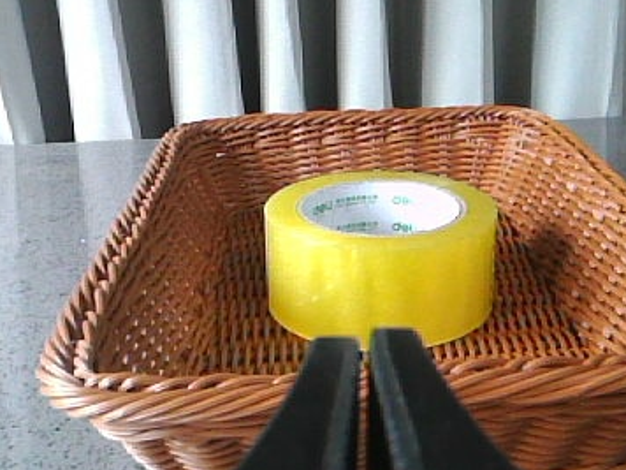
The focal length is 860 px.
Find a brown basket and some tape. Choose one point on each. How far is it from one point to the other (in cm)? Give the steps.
Brown basket: at (619, 333), depth ~ 37.3 cm
Tape: at (370, 249), depth ~ 35.5 cm
Gap in the image plane ~ 11.4 cm
Depth gap = 37.3 - 35.5 = 1.8 cm
Distance = sqrt(gap in the image plane**2 + depth gap**2) = sqrt(11.4**2 + 1.8**2) = 11.5 cm
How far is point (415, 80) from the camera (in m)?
0.80
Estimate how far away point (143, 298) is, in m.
0.35
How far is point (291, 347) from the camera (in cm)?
39.3
